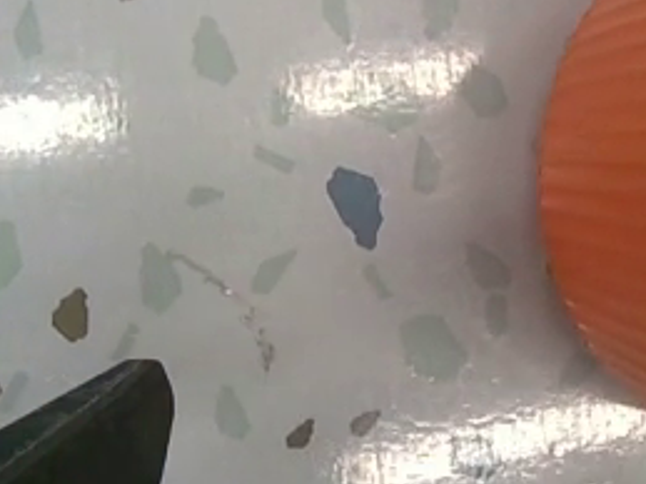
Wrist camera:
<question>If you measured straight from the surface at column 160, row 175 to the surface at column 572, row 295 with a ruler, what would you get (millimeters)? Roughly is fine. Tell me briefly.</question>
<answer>About 103 millimetres apart.</answer>
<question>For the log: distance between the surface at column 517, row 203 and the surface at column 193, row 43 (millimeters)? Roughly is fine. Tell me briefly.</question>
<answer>~92 millimetres</answer>
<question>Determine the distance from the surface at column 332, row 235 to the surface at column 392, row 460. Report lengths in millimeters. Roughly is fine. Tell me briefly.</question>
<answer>Looks like 60 millimetres.</answer>
